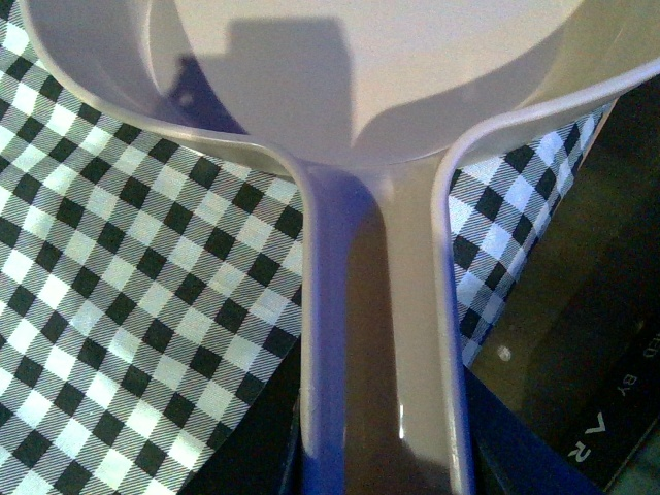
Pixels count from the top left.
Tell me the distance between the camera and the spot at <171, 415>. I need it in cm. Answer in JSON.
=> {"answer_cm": 16}
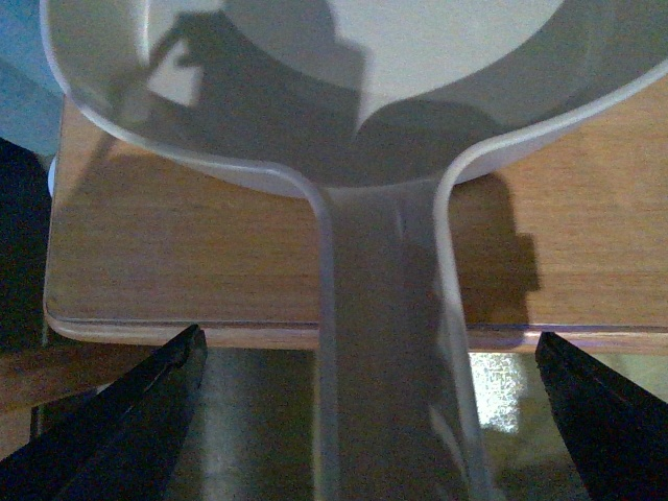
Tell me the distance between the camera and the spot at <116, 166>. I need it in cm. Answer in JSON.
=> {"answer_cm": 18}
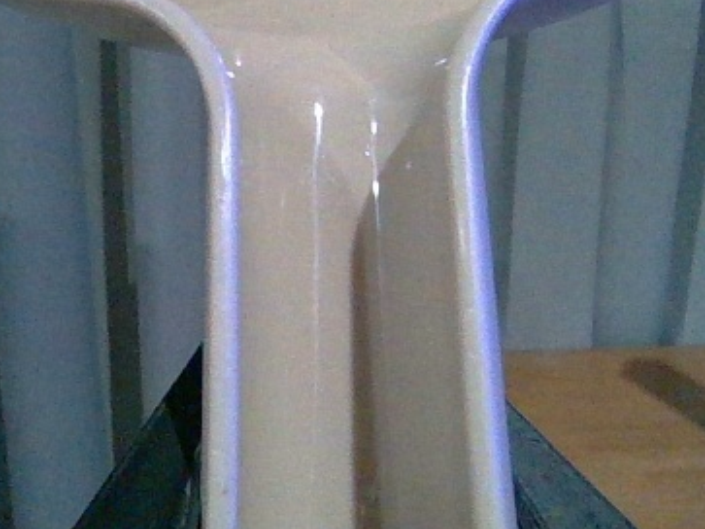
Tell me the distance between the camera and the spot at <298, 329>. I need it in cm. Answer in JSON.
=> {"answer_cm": 9}
